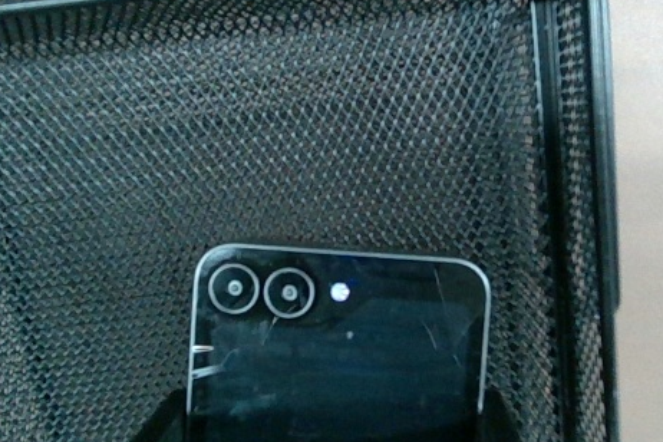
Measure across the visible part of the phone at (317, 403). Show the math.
Physical span ≈ 7.4 cm
Endpoints: (189, 396), (478, 412)
Apparent span = √((478 - 189)² + (412 - 396)²) = 289 px
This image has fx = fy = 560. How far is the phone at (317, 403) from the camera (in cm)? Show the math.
Depth = focal length · physical span / apparent span = 560 · 7.4 / 289 = 14.3 cm
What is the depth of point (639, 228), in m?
0.28
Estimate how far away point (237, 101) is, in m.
0.26
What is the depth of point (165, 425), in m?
0.13
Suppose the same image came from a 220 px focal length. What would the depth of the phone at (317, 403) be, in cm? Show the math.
Depth = focal length · physical span / apparent span = 220 · 7.4 / 289 = 5.6 cm
